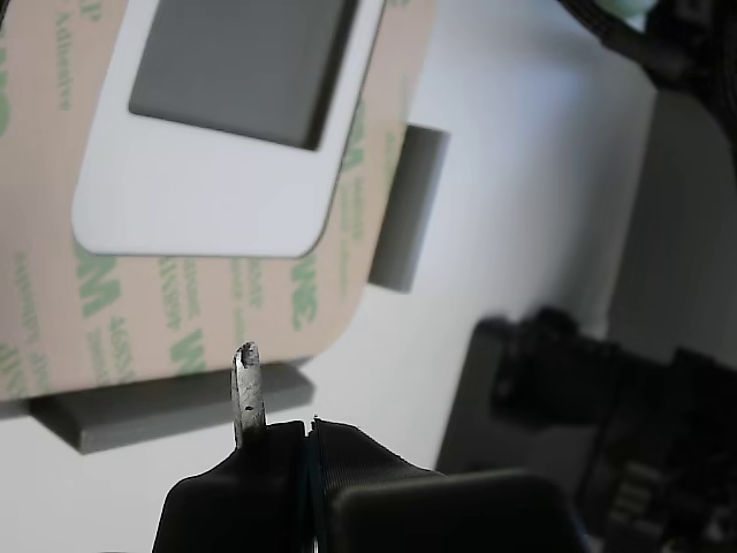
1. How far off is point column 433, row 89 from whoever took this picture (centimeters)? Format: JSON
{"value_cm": 28.9}
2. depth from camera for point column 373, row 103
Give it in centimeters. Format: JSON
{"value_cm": 24.1}
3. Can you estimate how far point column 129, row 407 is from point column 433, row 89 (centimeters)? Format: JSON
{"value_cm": 17.3}
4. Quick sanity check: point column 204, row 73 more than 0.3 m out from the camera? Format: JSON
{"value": false}
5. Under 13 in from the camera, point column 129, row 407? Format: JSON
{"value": true}
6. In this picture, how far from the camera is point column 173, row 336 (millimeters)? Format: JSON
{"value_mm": 191}
